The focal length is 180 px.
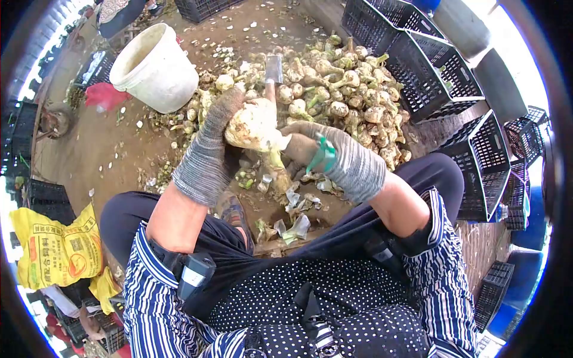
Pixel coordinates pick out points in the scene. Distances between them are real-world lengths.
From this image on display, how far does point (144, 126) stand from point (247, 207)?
63.9 centimetres

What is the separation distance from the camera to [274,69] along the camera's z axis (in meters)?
0.50

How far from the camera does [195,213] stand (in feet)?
0.68

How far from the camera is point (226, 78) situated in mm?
533

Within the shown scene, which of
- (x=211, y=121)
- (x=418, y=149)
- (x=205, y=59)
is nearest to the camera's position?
(x=211, y=121)

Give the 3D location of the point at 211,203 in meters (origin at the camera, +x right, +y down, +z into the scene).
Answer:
(-0.080, 0.030, 0.213)

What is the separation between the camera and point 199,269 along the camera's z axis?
0.18 m

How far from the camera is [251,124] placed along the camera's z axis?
0.17 m

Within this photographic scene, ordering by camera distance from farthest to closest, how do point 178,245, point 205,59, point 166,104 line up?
point 205,59 > point 166,104 > point 178,245

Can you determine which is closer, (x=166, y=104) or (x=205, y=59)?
(x=166, y=104)

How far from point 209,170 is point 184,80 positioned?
61.5 cm

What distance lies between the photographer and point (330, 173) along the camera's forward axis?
0.591ft

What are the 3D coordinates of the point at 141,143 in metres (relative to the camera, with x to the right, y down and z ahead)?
(-0.624, -0.160, 0.666)

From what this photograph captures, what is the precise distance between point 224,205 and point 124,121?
74.6 centimetres

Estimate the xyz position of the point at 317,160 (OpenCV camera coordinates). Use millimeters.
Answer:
(39, -18, 172)

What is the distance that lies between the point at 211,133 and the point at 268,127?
5.8 cm

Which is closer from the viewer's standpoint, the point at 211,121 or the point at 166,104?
the point at 211,121

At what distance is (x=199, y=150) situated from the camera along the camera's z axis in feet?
0.57

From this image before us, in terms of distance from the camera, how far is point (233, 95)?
0.15 meters

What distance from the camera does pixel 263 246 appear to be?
58.9 cm

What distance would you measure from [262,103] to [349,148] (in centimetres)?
10.0

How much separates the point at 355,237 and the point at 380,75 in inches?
21.70
